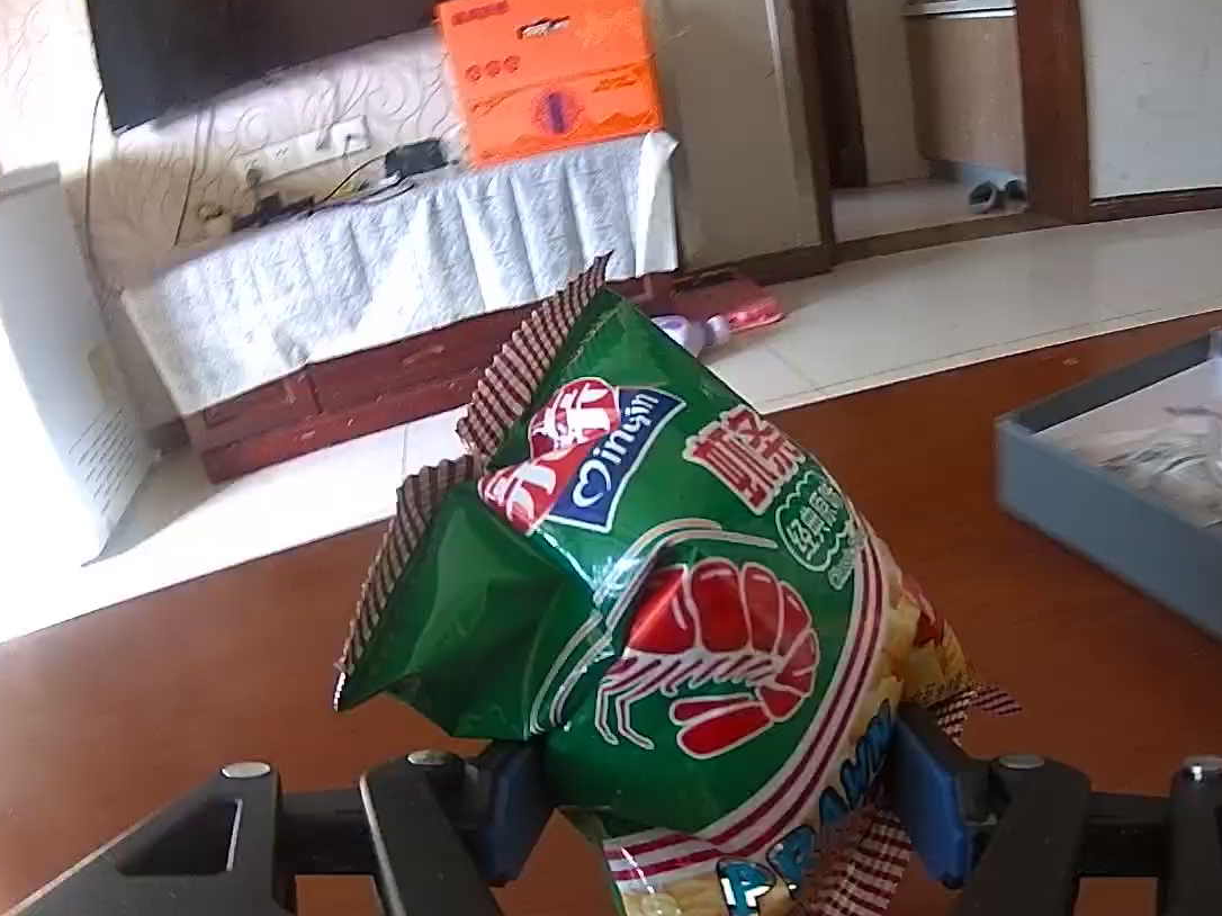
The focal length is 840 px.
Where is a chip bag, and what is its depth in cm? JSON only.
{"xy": [638, 582], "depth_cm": 10.2}
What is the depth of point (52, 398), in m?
1.35
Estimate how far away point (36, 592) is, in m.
1.38
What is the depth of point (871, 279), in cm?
221.9
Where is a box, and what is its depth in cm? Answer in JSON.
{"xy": [550, 59], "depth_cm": 150.0}
